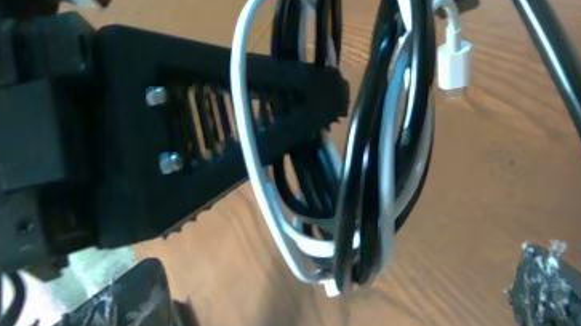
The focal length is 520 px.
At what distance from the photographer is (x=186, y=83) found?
0.551 feet

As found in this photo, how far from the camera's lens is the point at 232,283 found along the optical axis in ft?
2.16

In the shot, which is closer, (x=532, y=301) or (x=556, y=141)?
(x=532, y=301)

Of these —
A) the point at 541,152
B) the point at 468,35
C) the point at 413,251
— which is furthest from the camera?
the point at 468,35

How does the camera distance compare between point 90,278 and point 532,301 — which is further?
point 90,278

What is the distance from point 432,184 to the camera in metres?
0.48

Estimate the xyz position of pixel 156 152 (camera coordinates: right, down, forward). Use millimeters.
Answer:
(-40, -3, 159)

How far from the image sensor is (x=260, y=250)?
0.65 m

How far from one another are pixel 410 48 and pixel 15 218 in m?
0.10

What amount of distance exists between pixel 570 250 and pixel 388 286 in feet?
0.54

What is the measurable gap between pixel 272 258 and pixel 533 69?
35.2 cm

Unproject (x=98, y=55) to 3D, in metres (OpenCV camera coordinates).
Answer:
(-0.056, -0.032, 0.154)

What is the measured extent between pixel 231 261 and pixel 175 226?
53.8 centimetres

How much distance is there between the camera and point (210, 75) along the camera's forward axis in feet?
0.55

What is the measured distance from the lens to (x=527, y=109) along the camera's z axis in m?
0.44

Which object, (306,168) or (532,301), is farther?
(306,168)

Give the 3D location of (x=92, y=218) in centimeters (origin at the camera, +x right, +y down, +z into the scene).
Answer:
(-5.7, 1.6, 15.5)

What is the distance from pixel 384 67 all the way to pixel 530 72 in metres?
0.40

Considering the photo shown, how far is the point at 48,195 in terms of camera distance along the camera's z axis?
13.7 centimetres

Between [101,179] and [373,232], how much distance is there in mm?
82

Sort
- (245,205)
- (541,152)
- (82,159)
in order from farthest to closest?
(245,205) → (541,152) → (82,159)

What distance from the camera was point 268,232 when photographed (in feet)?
2.14

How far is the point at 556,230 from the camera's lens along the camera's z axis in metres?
0.37
